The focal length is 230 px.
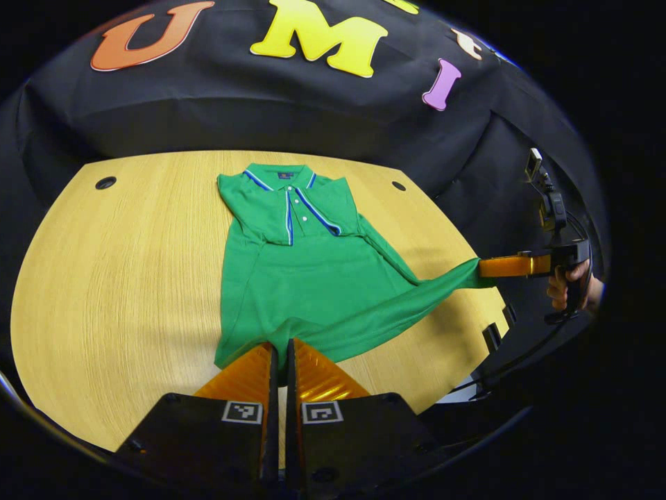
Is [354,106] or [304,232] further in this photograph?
[354,106]

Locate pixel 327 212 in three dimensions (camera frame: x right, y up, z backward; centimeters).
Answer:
(-1.0, 8.2, -42.2)

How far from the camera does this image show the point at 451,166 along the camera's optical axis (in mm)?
885

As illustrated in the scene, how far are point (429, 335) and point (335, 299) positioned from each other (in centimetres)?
17.4

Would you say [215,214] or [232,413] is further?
[215,214]

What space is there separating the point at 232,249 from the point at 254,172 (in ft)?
0.844

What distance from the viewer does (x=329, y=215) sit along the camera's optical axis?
0.417 metres

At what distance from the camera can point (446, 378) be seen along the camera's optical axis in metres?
0.266

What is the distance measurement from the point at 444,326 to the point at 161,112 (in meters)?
0.798

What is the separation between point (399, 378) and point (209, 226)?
1.243 ft

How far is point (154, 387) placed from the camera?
12.8 centimetres

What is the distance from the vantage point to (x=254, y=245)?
0.302m

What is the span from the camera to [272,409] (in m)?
0.067

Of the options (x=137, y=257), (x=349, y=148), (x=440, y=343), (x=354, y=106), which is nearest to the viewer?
(x=137, y=257)

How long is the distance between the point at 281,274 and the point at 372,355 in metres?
0.173

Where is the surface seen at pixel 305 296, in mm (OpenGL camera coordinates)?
(-34, -68, -282)

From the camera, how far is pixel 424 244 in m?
0.487

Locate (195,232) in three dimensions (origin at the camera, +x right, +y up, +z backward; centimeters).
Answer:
(-20.2, 3.0, -28.4)

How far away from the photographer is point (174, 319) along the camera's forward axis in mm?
192

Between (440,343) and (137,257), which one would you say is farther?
(440,343)

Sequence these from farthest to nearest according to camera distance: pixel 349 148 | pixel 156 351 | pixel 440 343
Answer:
1. pixel 349 148
2. pixel 440 343
3. pixel 156 351

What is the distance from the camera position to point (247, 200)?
0.359 meters

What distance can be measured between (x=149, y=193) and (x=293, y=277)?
1.099 ft
